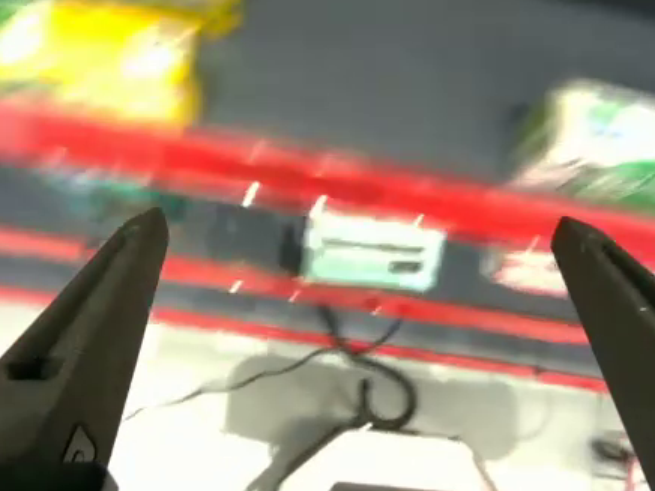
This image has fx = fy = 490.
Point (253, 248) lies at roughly 65.8 cm from the camera.
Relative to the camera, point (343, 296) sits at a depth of 67.1 cm.
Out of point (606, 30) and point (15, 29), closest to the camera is point (15, 29).
